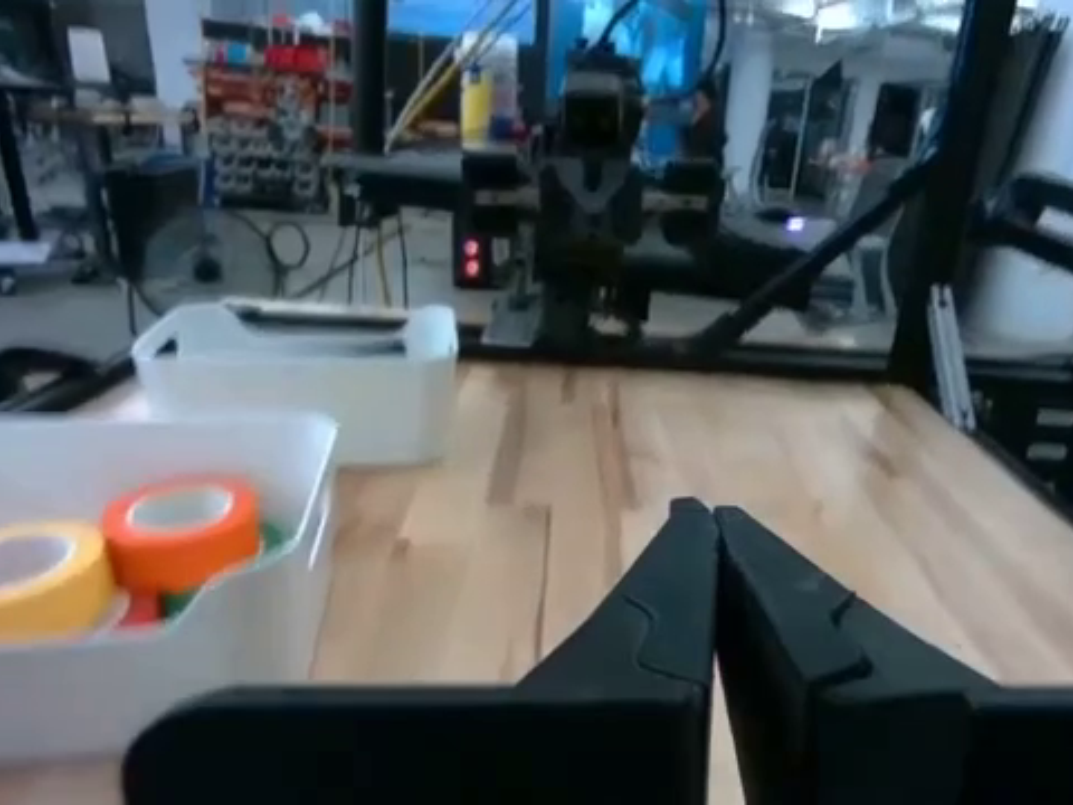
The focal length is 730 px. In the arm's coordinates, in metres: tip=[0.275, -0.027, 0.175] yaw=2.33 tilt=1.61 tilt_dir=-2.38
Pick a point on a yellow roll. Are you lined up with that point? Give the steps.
Yellow roll: pixel (16, 575)
Where the gripper would land, going straight down: below the picture
Error right in the picture: about -0.247 m
Error up in the picture: about 0.148 m
Picture right, in the arm's axes = (cos(yaw), sin(yaw)) = (cos(2.33), sin(2.33)) = (-0.688, 0.725)
Picture up, in the arm's axes = (-sin(yaw), cos(yaw)) = (-0.725, -0.688)
Move = error right * picture right + error up * picture up = -0.247 * (-0.688, 0.725) + 0.148 * (-0.725, -0.688) = (0.063, -0.281) m
New position = tip + move = (0.275, -0.027) + (0.063, -0.281) = (0.338, -0.308) m
Length of the move = sqrt(0.063^2 + (-0.281)^2) = 0.288 m
Lined up (within 0.02 m)? 0.288 >= 0.02, so no
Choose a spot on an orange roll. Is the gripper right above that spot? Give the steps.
Orange roll: pixel (179, 533)
Where the gripper would land, going straight down: below the picture
Error right in the picture: about -0.203 m
Error up in the picture: about 0.179 m
Picture right, in the arm's axes = (cos(yaw), sin(yaw)) = (cos(2.33), sin(2.33)) = (-0.688, 0.725)
Picture up, in the arm's axes = (-sin(yaw), cos(yaw)) = (-0.725, -0.688)
Move = error right * picture right + error up * picture up = -0.203 * (-0.688, 0.725) + 0.179 * (-0.725, -0.688) = (0.010, -0.270) m
New position = tip + move = (0.275, -0.027) + (0.010, -0.270) = (0.285, -0.297) m
Length of the move = sqrt(0.010^2 + (-0.270)^2) = 0.270 m
Lined up (within 0.02 m)? 0.270 >= 0.02, so no
